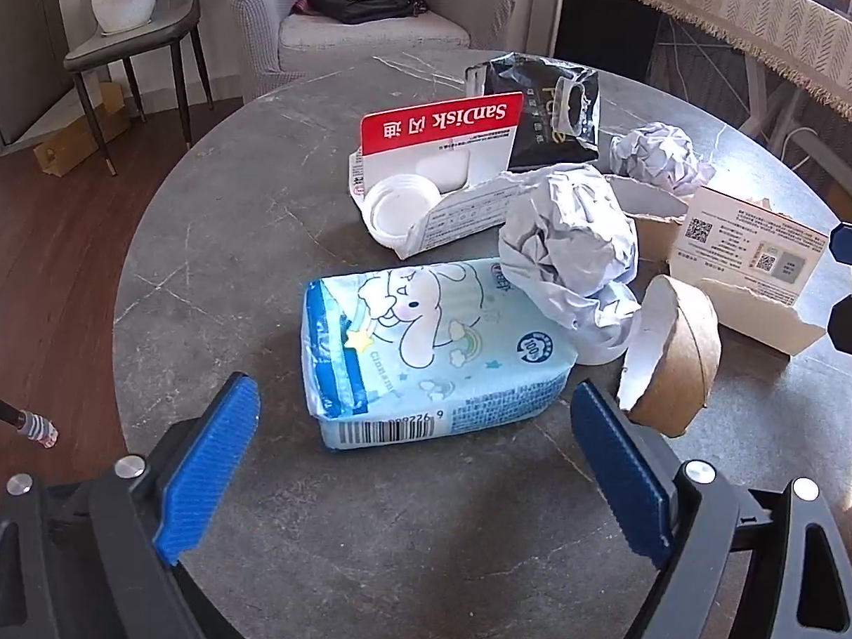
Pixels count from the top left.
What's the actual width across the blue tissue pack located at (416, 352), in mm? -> 77 mm
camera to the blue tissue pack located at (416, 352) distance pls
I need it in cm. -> 12.5 cm
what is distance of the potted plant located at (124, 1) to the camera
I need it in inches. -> 34.4 in
